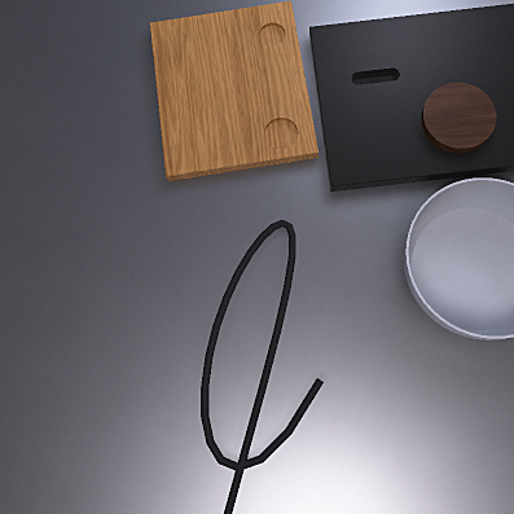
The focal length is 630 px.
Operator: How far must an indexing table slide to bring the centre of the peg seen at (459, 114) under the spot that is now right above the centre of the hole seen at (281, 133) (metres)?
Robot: 0.125 metres
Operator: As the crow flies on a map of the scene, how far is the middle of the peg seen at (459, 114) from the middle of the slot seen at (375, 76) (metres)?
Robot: 0.066 metres
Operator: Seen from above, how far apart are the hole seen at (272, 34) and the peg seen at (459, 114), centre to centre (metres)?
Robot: 0.151 metres
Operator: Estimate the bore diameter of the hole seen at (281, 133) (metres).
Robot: 0.024 metres
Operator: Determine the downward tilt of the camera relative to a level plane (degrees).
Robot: 77°
